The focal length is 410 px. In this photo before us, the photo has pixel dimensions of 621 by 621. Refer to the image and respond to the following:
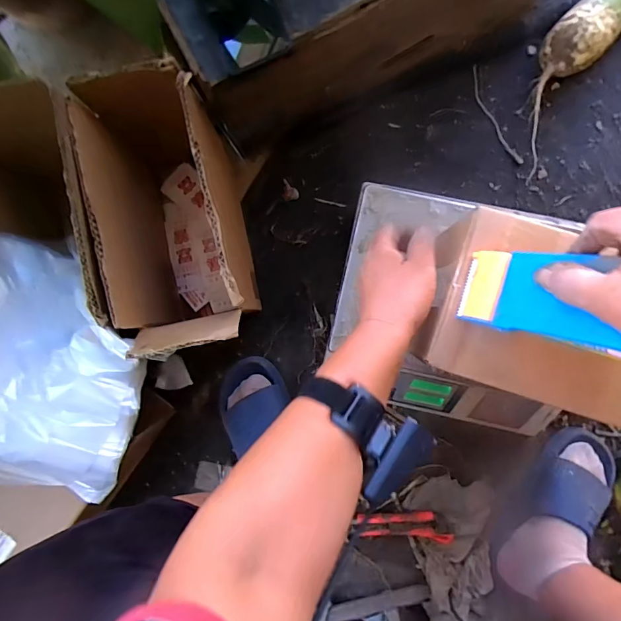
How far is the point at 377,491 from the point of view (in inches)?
11.90

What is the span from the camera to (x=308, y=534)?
270 mm

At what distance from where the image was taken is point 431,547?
635mm

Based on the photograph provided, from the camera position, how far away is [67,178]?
0.417 m

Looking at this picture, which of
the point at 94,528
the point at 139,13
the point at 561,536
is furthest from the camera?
the point at 561,536

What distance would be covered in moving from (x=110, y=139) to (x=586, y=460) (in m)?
0.796

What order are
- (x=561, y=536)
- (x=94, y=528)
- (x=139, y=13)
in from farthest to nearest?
(x=561, y=536) → (x=139, y=13) → (x=94, y=528)

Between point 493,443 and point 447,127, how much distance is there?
1.678 ft

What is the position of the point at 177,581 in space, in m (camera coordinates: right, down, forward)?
(-0.077, 0.156, 0.234)

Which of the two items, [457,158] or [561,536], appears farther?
[457,158]

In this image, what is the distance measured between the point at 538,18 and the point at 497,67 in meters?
0.091

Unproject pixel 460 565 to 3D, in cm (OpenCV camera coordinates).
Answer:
(23.1, 39.4, 62.8)

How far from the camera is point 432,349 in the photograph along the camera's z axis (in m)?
0.365

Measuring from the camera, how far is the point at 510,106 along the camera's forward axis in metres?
0.634

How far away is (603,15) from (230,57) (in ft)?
1.692

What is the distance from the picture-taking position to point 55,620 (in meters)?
0.281

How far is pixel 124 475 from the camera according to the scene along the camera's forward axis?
2.152 ft

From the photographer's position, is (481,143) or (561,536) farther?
(481,143)

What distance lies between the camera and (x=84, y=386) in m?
0.447

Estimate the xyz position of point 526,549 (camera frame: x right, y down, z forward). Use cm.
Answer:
(30.6, 33.8, 57.4)

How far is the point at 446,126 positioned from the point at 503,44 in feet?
0.480

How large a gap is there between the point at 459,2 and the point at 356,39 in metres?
0.144

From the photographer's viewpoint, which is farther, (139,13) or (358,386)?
(139,13)
